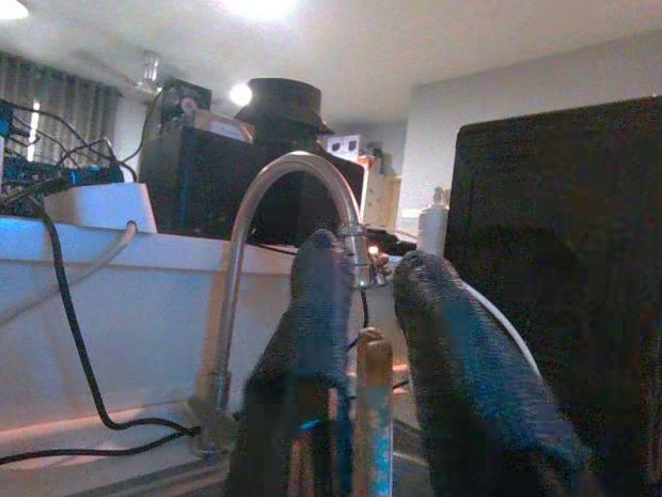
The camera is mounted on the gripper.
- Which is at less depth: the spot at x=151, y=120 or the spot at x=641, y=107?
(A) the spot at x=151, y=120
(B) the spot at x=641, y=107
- (B) the spot at x=641, y=107
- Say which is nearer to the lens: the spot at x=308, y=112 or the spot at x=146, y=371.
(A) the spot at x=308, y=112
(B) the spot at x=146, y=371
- (B) the spot at x=146, y=371
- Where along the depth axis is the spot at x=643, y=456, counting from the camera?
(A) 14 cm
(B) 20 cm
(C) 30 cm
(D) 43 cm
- (D) 43 cm
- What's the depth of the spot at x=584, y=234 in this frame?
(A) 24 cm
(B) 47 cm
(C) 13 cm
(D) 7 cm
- (B) 47 cm
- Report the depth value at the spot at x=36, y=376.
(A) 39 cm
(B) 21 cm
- (A) 39 cm
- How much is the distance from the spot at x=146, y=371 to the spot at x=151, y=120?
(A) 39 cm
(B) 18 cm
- (A) 39 cm
